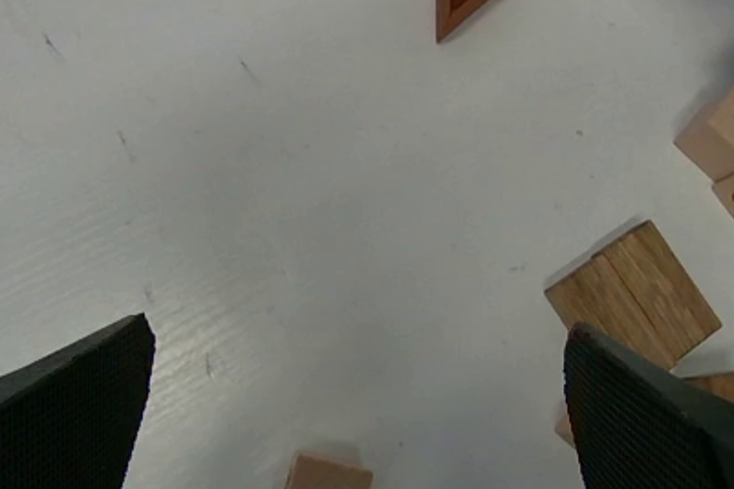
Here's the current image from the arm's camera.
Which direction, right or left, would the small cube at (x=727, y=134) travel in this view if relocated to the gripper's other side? left
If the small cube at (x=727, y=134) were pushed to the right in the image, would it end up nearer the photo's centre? no
